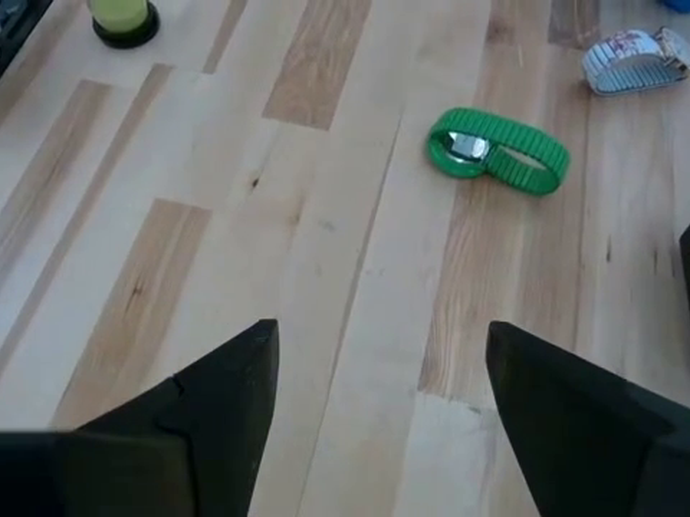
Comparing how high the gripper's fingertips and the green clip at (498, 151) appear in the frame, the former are lower.
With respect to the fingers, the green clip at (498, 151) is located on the right.
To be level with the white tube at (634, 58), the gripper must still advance 21.6 cm.
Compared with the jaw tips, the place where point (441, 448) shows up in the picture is lower.
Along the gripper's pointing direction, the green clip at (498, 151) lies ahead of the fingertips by 19.5 cm.
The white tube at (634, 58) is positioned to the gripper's right.
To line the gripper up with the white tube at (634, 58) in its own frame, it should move 17.1 cm right and 7.3 cm up.
